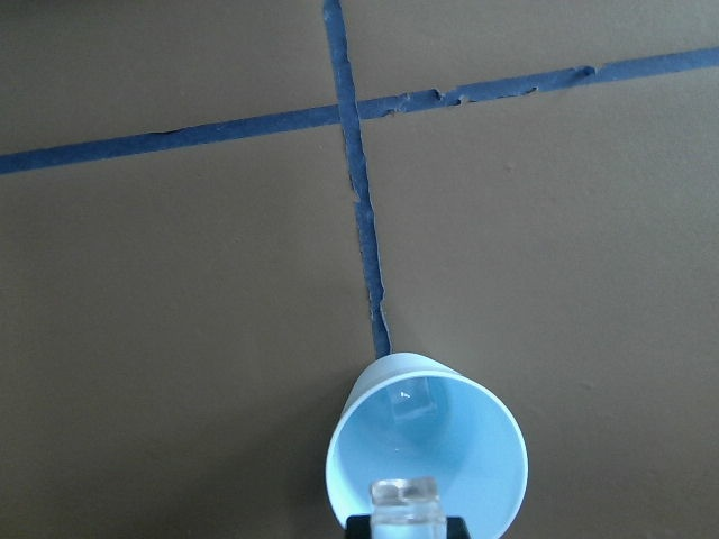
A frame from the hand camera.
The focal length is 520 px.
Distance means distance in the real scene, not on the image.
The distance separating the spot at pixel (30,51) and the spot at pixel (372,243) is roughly 20.3 cm.
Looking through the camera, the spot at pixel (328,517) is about 28.4 cm away.
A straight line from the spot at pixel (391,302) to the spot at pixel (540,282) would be 8.1 cm long.
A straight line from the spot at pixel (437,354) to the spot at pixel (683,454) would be 14.7 cm long.
